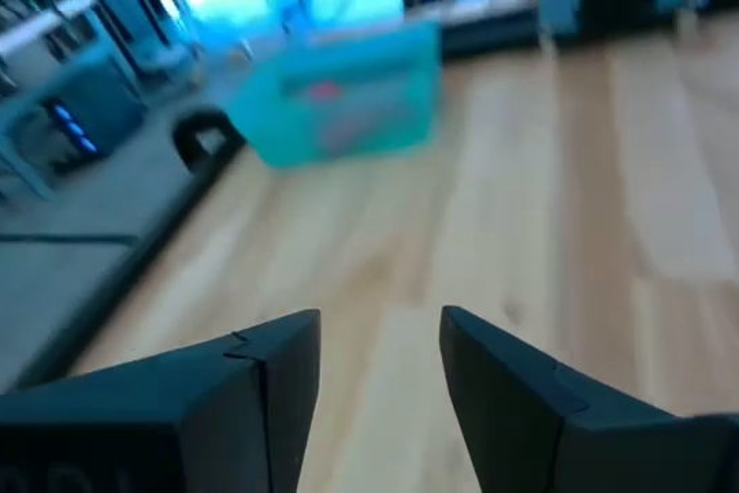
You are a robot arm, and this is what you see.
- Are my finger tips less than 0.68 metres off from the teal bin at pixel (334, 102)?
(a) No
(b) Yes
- b
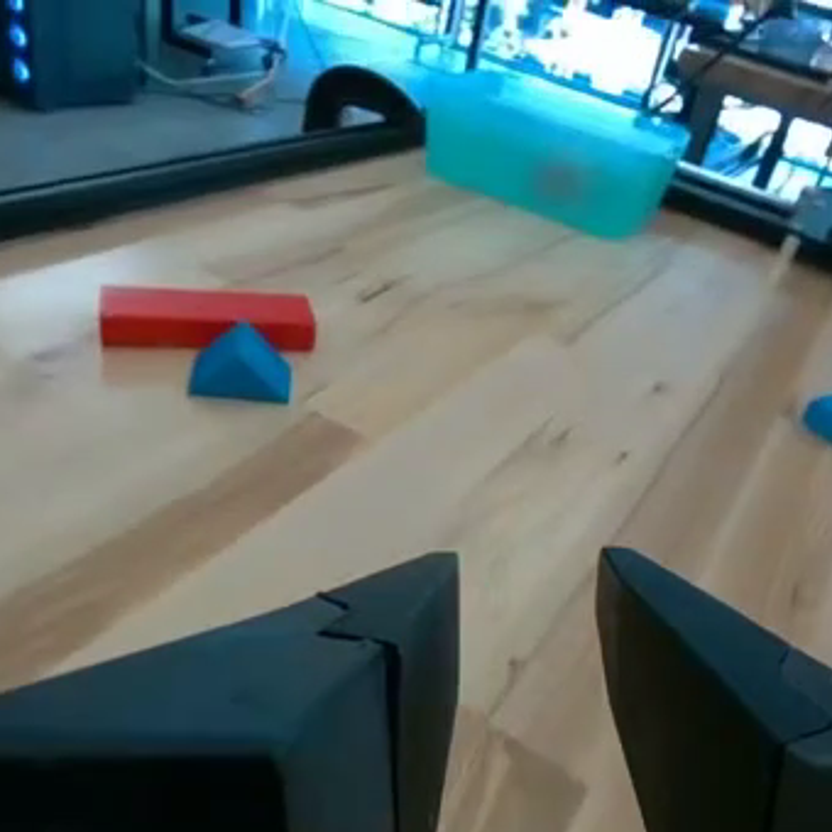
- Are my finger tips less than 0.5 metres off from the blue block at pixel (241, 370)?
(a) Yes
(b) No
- a
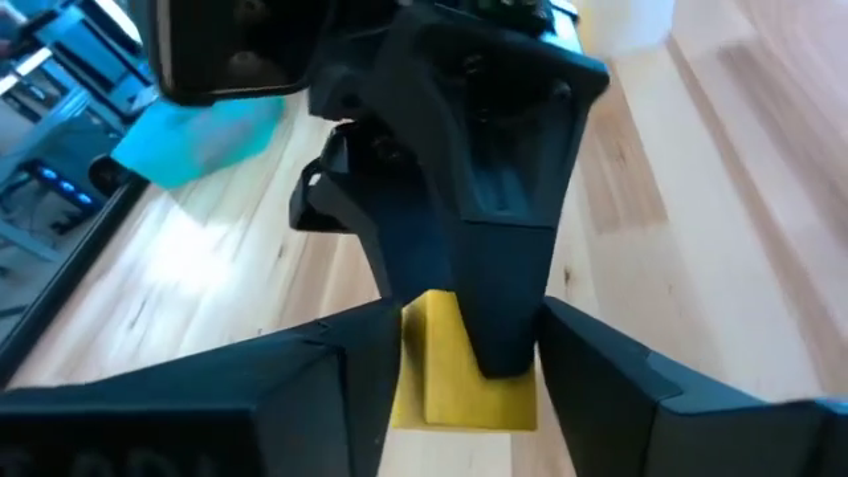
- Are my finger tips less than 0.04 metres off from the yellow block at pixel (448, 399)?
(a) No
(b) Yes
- b
